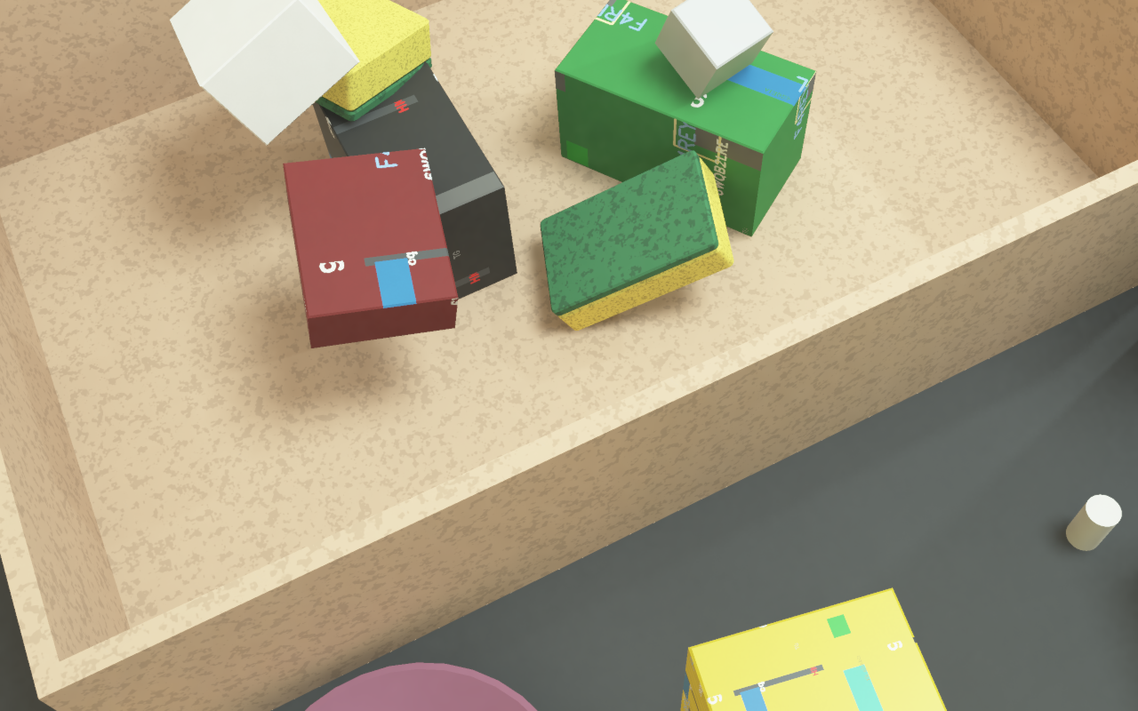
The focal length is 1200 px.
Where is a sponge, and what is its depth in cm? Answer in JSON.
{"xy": [635, 242], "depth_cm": 62.5}
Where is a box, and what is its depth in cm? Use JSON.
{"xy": [370, 247], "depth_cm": 55.5}
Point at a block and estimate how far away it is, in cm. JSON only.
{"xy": [712, 41], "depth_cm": 60.5}
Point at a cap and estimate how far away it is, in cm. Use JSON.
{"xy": [1093, 523], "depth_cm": 55.6}
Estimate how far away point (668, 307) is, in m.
0.660
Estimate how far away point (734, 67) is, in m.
0.627
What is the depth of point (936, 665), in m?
0.555
